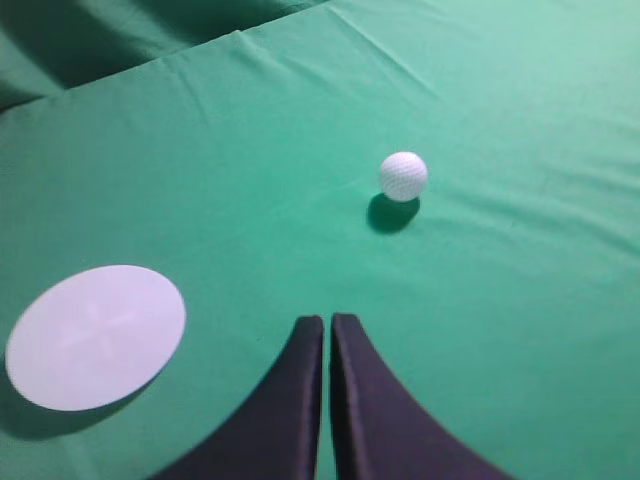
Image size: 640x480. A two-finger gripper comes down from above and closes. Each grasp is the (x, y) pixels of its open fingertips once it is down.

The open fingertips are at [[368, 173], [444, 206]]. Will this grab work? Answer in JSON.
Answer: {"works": true}

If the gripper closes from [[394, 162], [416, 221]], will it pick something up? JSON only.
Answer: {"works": true}

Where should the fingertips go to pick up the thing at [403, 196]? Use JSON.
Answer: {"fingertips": [[367, 191], [440, 189]]}

